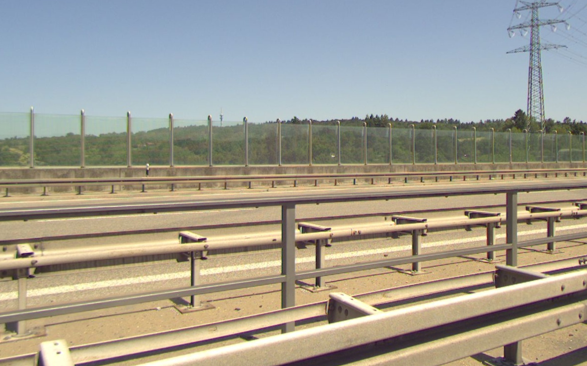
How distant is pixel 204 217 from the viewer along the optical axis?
1172cm

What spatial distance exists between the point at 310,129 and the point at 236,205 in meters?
13.5

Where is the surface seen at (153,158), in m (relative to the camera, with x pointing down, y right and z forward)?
(-1.15, -6.65, 23.18)

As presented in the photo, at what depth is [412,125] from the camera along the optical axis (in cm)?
3161

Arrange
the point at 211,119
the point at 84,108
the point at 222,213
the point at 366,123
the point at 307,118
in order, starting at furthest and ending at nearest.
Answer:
1. the point at 366,123
2. the point at 307,118
3. the point at 211,119
4. the point at 84,108
5. the point at 222,213

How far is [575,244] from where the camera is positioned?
24.0ft

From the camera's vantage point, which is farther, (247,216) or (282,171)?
(282,171)

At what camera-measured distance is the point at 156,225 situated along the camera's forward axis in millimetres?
10511

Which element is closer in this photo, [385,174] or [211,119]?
[211,119]

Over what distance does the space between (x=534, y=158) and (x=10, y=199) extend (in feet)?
118

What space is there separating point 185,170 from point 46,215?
1137 cm

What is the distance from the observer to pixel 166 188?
22.2 meters

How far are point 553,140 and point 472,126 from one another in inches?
396

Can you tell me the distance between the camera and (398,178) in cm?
3022

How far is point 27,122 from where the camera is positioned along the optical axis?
20.5 meters

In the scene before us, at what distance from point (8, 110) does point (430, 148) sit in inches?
983

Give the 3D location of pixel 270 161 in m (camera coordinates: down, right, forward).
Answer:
(-1.13, -1.26, 26.53)

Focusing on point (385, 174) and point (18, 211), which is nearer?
point (18, 211)

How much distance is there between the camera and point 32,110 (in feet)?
67.6

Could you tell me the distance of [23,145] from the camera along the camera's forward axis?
20512mm

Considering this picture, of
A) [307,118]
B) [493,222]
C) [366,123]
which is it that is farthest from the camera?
[366,123]

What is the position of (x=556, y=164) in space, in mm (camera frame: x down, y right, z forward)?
(-1412, 20627, 37925)

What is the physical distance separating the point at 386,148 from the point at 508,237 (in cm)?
2346
